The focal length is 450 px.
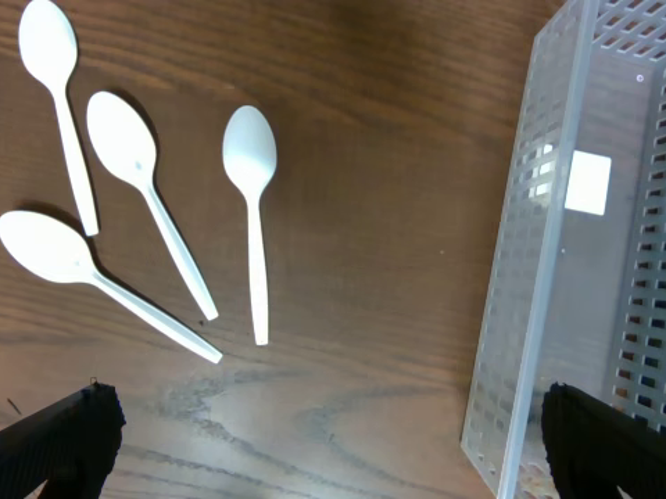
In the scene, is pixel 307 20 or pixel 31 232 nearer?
pixel 31 232

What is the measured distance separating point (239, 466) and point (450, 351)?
17.1cm

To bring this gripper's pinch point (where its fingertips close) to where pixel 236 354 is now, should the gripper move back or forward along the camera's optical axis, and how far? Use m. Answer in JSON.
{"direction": "forward", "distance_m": 0.219}

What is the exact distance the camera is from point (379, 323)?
32.5cm

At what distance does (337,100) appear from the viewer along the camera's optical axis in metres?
0.328

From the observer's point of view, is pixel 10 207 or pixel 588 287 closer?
pixel 10 207

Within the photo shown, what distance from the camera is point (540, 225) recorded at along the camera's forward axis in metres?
0.261

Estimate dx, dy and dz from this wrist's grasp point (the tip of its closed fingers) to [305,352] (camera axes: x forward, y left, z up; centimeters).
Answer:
(22.4, 1.7, -3.9)

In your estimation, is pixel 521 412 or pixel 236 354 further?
pixel 236 354

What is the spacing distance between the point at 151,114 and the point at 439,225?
220 mm

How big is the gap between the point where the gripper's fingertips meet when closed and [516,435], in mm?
195

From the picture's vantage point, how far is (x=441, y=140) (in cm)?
33.5

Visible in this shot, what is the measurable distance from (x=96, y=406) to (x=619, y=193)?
379mm

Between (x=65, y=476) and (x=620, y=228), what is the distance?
383 mm

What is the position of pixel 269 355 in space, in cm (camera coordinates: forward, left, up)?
(31.7, 4.5, -7.5)

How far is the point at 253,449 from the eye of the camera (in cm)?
31.4

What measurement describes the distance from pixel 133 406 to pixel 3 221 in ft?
0.497

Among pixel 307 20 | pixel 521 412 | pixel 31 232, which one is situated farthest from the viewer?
pixel 307 20

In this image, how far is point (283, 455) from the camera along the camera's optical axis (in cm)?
31.6

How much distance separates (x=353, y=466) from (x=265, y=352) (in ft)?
0.338

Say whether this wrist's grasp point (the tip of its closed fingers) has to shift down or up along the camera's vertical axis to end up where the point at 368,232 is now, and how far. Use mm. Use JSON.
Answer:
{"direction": "up", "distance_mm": 47}

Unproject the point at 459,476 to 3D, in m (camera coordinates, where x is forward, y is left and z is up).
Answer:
(0.328, -0.093, -0.166)

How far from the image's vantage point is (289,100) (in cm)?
32.4

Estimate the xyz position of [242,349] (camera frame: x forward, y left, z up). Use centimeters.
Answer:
(31.5, 6.4, -7.0)

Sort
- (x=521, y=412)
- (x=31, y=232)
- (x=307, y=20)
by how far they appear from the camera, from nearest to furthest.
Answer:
1. (x=521, y=412)
2. (x=31, y=232)
3. (x=307, y=20)

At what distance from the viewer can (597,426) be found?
7.7 centimetres

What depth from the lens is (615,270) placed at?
345 millimetres
